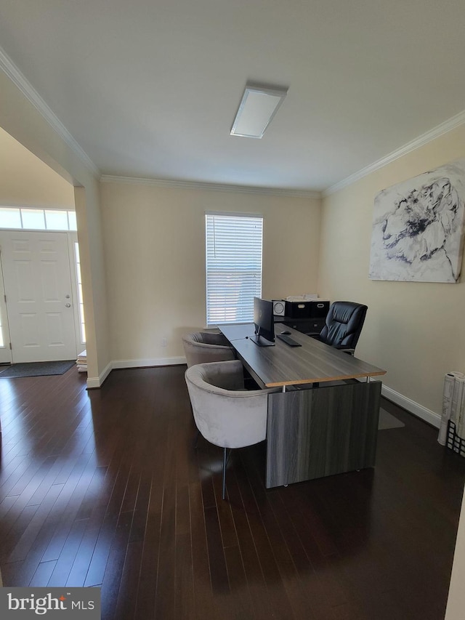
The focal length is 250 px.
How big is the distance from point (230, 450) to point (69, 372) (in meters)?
2.87

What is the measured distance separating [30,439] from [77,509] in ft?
3.51

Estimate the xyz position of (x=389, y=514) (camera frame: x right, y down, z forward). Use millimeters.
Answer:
(957, 1246, 1535)

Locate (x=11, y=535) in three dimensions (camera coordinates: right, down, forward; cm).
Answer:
(-123, 125, 140)

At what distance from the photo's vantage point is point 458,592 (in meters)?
0.66

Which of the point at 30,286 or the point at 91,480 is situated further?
the point at 30,286

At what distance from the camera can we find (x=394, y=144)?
2.60 metres

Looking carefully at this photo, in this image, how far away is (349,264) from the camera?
3.59m

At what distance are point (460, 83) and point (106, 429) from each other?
3934mm

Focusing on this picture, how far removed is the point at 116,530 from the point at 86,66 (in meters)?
2.87

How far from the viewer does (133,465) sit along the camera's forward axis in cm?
194

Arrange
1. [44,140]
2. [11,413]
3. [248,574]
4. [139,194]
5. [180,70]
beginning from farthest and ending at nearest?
1. [139,194]
2. [11,413]
3. [44,140]
4. [180,70]
5. [248,574]

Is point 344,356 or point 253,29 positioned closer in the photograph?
point 253,29

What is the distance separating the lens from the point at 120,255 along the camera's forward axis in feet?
12.2

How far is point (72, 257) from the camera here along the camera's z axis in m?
4.03

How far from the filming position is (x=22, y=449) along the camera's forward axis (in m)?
2.11

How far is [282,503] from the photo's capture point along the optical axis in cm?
161

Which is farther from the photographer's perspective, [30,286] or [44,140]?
[30,286]

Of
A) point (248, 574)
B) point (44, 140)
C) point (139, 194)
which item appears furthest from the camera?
point (139, 194)

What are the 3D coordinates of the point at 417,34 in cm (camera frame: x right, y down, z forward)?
(103, -154, 141)

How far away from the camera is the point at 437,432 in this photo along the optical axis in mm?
2361

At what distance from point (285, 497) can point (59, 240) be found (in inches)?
177

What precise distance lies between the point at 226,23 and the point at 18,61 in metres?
1.37
